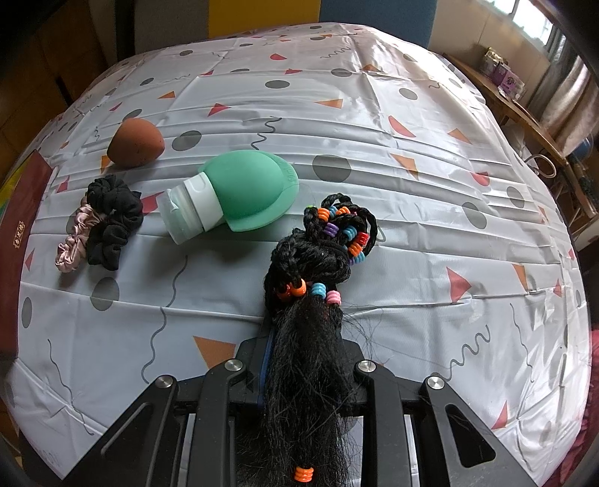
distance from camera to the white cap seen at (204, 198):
11.8 cm.
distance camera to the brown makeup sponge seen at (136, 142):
13.9 cm.
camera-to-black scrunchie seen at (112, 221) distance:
12.1 cm.
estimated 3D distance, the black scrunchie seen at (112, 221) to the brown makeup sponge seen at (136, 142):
7.5 cm.
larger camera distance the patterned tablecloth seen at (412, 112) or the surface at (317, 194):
The patterned tablecloth seen at (412, 112).
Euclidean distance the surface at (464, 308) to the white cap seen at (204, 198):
18.5 cm.
